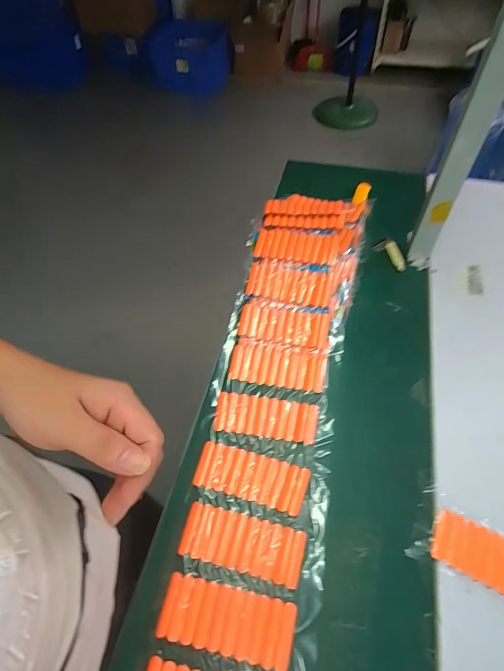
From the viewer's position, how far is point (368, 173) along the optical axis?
0.926 m

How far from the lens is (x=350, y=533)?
458 mm

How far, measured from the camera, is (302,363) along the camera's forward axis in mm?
599

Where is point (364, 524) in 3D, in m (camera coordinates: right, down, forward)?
(0.147, 0.247, 0.462)

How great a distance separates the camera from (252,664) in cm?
38.4

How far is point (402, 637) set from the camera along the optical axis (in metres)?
0.392

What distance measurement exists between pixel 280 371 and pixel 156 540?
297 millimetres

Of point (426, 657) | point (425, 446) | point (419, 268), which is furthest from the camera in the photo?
point (419, 268)

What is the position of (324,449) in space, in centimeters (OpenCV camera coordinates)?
(10.6, 16.5, 51.7)

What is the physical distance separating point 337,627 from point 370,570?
0.073 m

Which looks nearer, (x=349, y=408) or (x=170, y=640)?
(x=170, y=640)

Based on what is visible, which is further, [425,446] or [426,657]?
[425,446]

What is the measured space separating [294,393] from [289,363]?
5.5 cm

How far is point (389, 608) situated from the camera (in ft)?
1.341

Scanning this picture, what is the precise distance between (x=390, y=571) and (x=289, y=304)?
419mm

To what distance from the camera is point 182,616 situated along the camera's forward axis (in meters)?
0.413

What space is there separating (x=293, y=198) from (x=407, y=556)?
66.6 cm

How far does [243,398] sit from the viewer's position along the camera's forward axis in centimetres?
56.8

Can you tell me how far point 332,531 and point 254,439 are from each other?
0.160 meters

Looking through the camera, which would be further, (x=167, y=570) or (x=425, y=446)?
(x=425, y=446)

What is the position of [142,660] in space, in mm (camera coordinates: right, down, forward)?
(-120, 357, 392)

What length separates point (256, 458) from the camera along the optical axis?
514 millimetres

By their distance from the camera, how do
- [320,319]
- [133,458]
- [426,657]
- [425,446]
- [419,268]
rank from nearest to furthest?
[133,458], [426,657], [425,446], [320,319], [419,268]
